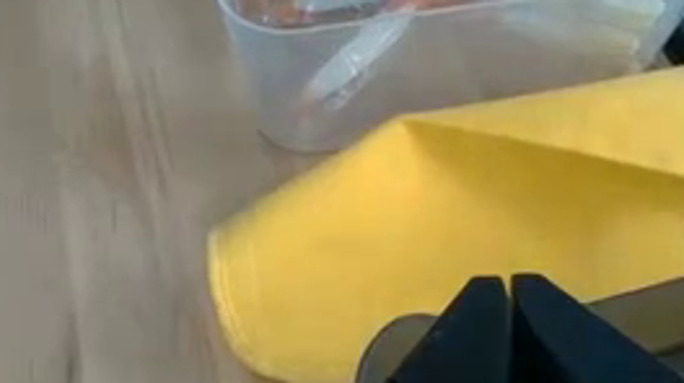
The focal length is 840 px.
is point (553, 332) more distant from the lens than point (104, 190)
No
Depth to point (356, 197), please. Roughly is fine.
~31 cm
is point (493, 363) nearer to camera compared to the yellow cloth at (475, 223)
Yes
What's the as-the-crow-flies distance from point (104, 190) to the yellow cloth at (475, 223)? Roughly is fine.
~15 cm
If you stretched a string from point (553, 332) straight to point (76, 115), how long would it be? Roughly is fine.
~31 cm
